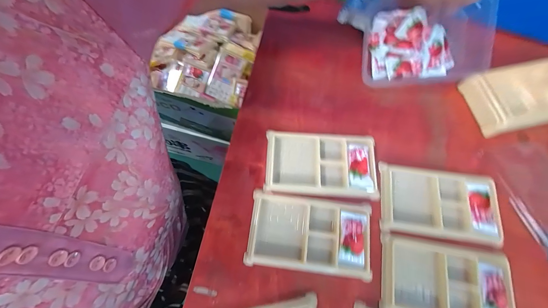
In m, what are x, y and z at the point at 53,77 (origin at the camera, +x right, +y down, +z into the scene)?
(-0.164, -0.057, 0.181)

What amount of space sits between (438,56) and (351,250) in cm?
28.5

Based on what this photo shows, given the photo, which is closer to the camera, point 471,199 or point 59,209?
point 59,209

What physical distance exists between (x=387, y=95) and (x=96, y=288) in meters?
0.403

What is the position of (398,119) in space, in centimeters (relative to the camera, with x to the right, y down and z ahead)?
(17.0, -4.7, 33.2)

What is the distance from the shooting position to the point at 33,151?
0.177 metres

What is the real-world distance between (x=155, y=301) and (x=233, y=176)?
9.23 inches

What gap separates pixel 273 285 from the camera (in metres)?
0.260

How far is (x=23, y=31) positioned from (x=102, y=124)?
0.263ft

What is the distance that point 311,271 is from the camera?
10.31 inches

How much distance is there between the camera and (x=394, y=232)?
11.08 inches

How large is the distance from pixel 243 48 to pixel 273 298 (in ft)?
1.985

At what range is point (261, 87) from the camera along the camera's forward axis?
1.120ft

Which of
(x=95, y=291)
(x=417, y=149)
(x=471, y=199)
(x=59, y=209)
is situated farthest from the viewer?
(x=417, y=149)

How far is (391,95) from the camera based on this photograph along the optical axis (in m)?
0.336

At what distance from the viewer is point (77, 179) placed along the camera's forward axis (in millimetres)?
204

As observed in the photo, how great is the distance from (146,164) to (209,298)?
15.6cm

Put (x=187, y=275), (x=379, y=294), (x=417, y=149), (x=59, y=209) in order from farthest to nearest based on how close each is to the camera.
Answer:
1. (x=187, y=275)
2. (x=417, y=149)
3. (x=379, y=294)
4. (x=59, y=209)

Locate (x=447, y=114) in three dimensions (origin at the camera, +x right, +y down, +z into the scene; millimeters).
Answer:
(237, -54, 332)

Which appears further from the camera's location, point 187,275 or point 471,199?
point 187,275

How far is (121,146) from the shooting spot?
0.236 metres

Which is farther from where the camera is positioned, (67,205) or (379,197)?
(379,197)

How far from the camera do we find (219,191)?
29.0 centimetres
